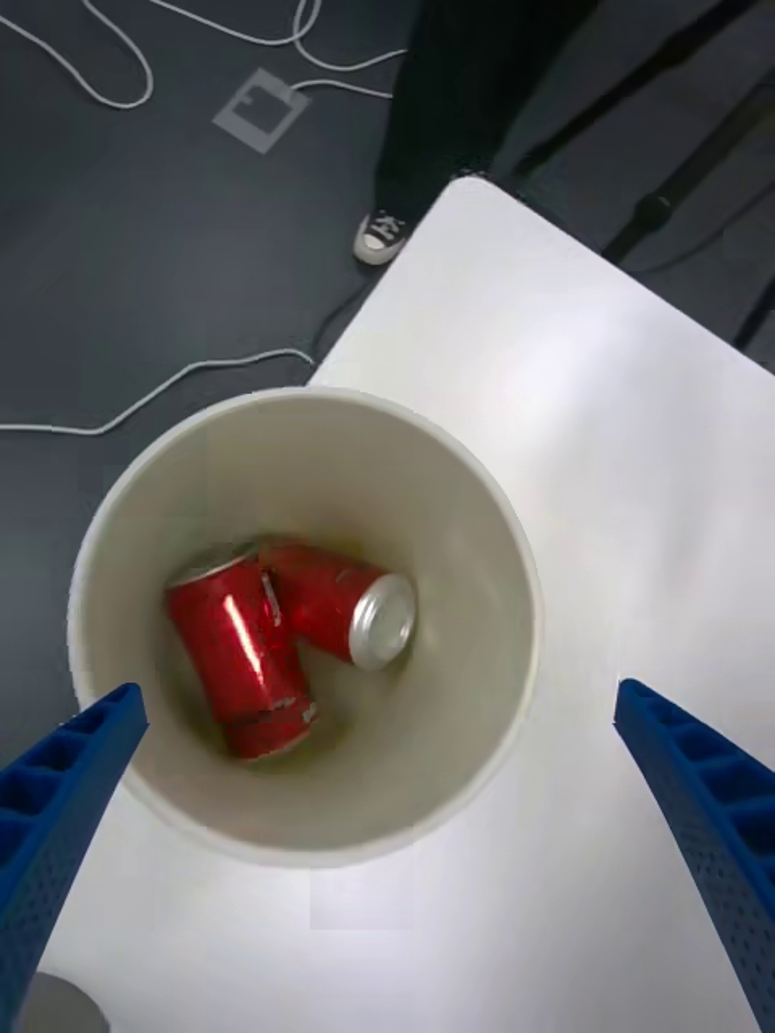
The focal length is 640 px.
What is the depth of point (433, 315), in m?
0.628
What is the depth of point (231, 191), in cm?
154.8
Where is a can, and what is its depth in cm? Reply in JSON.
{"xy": [362, 615], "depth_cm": 40.2}
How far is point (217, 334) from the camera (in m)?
1.428
